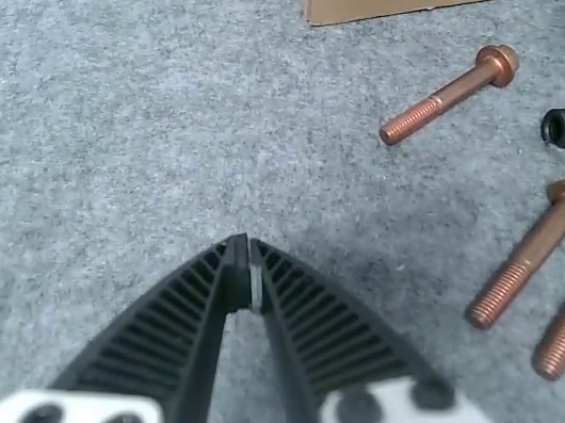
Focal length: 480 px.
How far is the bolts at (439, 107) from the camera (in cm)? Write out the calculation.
Actual size ≈ 7.3 cm
Edge pixels: (391, 144), (514, 51)
Apparent size = √((514 − 391)² + (144 − 51)²) = 154 px
Distance = focal length × actual size / apparent size = 480 × 7.3 / 154 = 22.8 cm
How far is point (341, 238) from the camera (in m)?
0.191
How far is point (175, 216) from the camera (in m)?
0.194
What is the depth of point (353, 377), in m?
0.081
